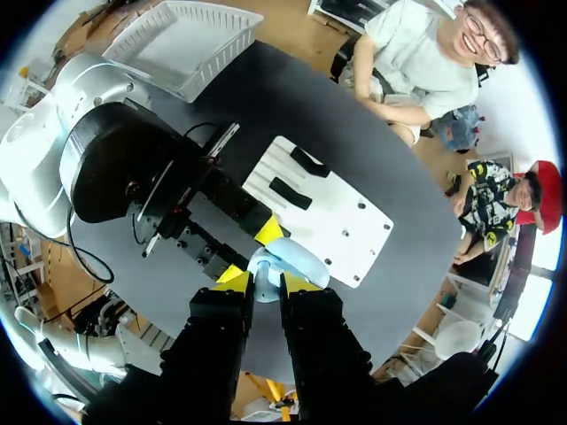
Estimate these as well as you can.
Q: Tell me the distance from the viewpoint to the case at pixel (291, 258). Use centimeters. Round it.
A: 11
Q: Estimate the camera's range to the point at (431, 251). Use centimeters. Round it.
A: 37
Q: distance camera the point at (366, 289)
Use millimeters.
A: 345
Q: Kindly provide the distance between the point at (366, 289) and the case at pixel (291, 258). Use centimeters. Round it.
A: 34
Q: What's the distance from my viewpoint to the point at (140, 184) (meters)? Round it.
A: 0.09
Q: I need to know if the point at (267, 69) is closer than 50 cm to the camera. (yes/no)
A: Yes.
